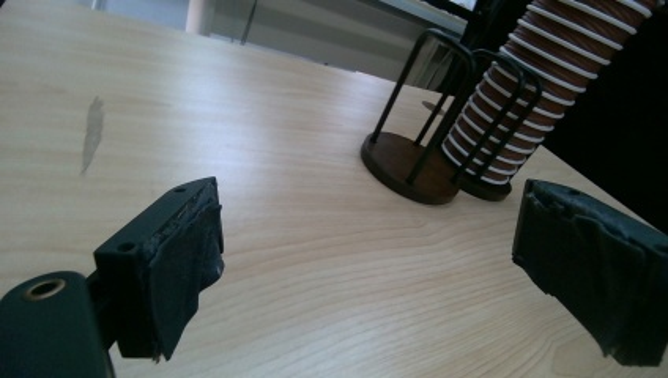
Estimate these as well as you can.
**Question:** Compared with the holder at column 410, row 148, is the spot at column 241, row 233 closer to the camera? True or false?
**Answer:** True

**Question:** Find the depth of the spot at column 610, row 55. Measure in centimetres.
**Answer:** 29.2 cm

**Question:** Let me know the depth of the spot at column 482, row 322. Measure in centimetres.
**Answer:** 22.5 cm

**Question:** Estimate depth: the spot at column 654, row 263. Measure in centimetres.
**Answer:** 6.1 cm

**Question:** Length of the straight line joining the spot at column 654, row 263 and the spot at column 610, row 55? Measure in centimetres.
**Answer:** 32.0 cm

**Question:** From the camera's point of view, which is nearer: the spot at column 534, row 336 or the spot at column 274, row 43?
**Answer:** The spot at column 534, row 336

